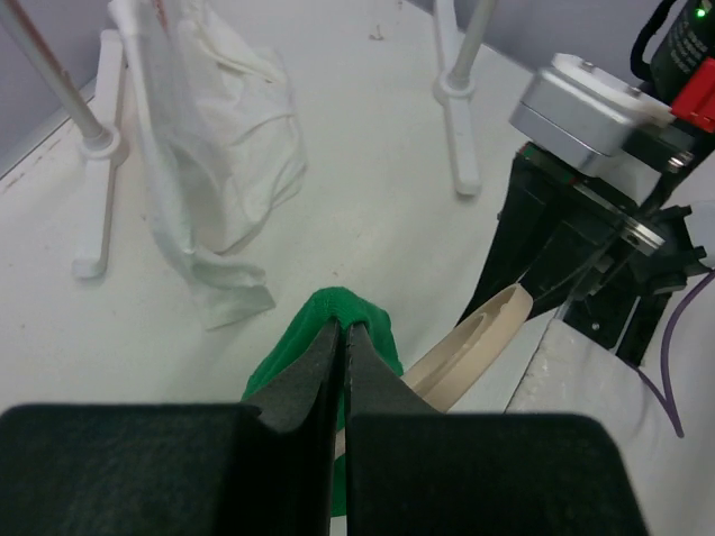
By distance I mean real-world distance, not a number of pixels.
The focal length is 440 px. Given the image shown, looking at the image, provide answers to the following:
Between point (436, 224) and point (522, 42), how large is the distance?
1.237ft

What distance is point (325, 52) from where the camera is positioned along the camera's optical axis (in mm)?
683

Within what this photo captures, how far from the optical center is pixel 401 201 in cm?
61.0

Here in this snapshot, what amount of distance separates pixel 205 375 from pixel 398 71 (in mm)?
525

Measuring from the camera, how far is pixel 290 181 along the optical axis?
591mm

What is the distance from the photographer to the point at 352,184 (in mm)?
612

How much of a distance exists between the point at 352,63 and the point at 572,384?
55.9 centimetres

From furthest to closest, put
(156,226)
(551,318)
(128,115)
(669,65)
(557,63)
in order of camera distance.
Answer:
1. (128,115)
2. (551,318)
3. (156,226)
4. (669,65)
5. (557,63)

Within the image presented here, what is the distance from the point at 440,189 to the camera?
24.44 inches

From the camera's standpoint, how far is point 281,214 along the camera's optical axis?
1.935ft

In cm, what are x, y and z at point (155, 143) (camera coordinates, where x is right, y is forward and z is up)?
(-14.3, 31.1, 8.8)

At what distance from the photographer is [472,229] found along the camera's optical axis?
0.604 meters

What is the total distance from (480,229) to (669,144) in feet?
1.519

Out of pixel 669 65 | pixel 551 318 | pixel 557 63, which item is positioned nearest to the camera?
pixel 557 63

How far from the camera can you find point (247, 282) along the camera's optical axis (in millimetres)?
480

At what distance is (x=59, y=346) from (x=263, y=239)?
0.270 meters

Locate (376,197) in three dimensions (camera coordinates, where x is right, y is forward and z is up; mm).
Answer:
(26, 609, 98)

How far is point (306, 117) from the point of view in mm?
641

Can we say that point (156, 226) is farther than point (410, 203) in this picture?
No

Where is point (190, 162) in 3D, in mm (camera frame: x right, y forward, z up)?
(-144, 380, 91)

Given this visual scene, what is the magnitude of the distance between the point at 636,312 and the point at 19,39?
2.519 ft

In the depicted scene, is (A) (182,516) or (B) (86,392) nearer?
(A) (182,516)

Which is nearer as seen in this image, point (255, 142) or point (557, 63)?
point (557, 63)
